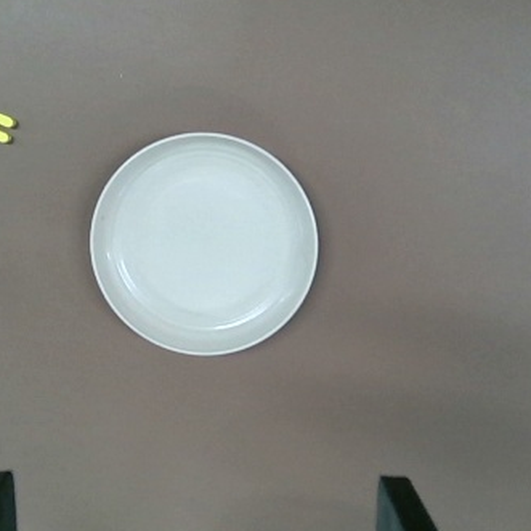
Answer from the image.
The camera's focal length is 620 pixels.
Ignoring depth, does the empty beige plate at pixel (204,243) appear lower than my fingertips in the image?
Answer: no
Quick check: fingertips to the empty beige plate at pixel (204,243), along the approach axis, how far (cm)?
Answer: 40.4 centimetres
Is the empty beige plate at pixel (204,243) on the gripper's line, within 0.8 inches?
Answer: no
